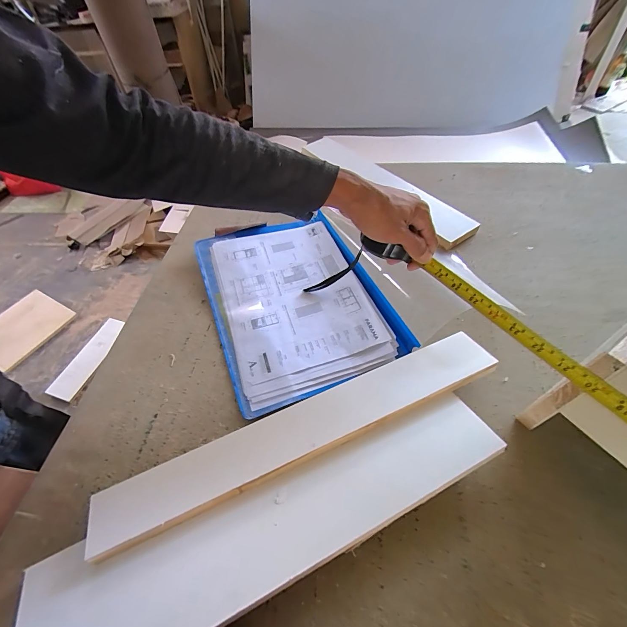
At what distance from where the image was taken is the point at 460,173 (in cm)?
71.1

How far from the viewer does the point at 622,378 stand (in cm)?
27.5

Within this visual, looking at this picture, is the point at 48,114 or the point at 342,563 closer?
the point at 48,114

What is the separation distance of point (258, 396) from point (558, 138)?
261.3cm

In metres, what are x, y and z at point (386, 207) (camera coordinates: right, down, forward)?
(0.079, -0.118, 0.355)

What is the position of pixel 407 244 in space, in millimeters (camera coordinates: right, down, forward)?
(107, -81, 375)

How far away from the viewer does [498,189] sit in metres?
0.673

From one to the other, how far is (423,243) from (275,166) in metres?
0.191

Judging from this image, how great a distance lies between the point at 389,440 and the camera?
36.3 centimetres

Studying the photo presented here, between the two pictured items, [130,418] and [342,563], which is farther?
[130,418]

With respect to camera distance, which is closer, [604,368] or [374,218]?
[604,368]

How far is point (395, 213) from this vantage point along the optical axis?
356mm

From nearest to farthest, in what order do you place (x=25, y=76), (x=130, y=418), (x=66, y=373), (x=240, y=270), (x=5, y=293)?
(x=25, y=76) < (x=130, y=418) < (x=240, y=270) < (x=66, y=373) < (x=5, y=293)

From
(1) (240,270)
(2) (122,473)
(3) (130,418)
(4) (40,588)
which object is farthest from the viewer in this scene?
(1) (240,270)

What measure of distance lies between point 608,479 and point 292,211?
459 millimetres

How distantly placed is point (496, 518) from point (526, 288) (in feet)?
1.121

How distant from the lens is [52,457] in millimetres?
380

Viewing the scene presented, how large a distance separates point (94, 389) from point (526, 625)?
0.548m

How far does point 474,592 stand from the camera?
30.9 cm

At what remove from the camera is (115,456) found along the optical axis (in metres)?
0.380

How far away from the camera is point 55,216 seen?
6.639 ft

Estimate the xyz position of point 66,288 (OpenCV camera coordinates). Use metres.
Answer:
(-1.338, -0.138, 1.630)

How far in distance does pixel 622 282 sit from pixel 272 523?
0.612m
